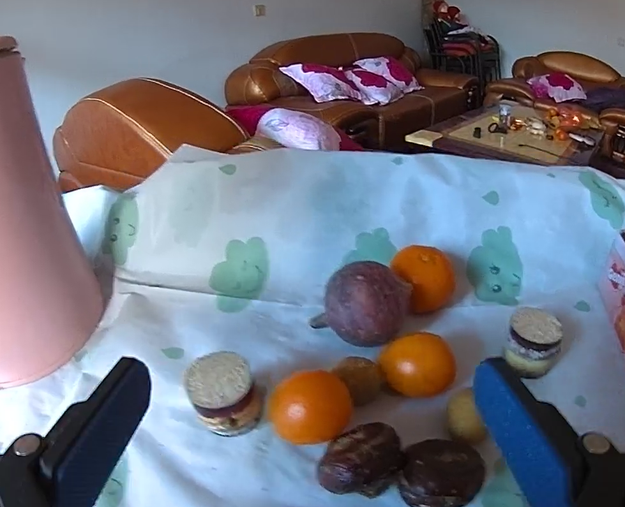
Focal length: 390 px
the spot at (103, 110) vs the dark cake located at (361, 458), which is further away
the spot at (103, 110)
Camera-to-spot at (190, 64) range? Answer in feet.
7.3 ft
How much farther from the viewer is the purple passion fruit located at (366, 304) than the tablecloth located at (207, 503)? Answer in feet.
0.2 ft
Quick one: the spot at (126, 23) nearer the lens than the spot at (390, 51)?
yes
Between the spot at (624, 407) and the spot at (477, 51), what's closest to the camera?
the spot at (624, 407)
